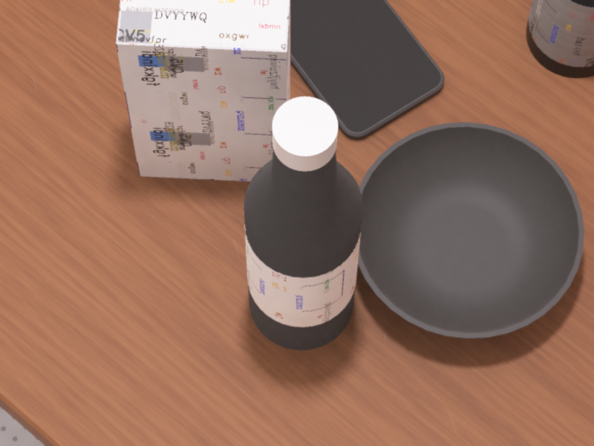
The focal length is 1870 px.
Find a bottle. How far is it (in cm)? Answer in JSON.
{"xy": [302, 231], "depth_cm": 91.5}
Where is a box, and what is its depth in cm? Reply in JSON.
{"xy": [203, 84], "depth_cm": 98.4}
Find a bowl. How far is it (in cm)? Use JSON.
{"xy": [468, 230], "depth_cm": 108.3}
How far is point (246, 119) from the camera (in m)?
1.021
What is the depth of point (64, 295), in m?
1.071
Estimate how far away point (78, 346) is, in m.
1.059
